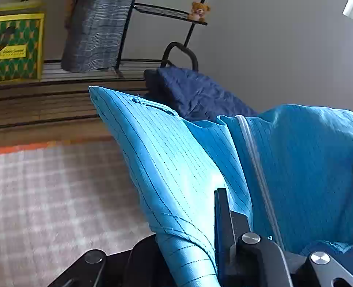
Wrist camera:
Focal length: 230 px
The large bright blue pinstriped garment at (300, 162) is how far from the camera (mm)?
About 162 mm.
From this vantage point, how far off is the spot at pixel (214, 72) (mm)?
About 1460 mm.
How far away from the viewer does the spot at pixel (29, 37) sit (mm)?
About 622 mm.
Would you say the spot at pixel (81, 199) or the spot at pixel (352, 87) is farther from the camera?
The spot at pixel (352, 87).
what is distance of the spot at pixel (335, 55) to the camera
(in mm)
About 782 mm.
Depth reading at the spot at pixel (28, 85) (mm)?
About 744 mm.
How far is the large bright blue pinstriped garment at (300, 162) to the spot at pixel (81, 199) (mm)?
About 360 mm.
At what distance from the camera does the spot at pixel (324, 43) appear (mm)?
About 813 mm.
